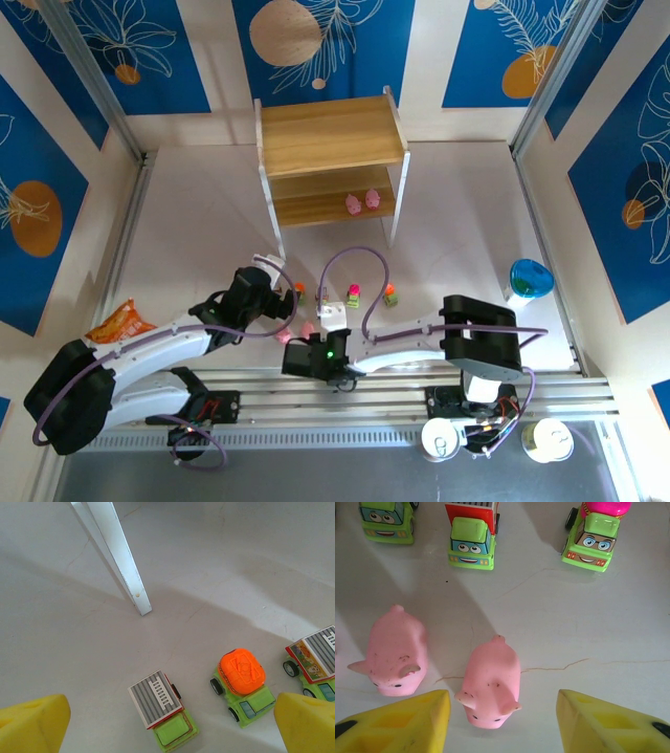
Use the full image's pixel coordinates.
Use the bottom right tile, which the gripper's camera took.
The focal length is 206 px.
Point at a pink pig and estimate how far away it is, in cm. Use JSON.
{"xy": [491, 683], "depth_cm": 10.3}
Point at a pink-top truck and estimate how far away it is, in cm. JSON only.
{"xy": [593, 538], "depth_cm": 11.7}
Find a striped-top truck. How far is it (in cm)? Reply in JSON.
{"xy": [470, 541], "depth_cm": 11.5}
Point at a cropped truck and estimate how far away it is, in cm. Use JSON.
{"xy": [387, 520], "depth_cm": 12.3}
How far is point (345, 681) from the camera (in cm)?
12.5
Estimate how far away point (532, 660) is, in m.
0.130
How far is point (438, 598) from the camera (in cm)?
13.6
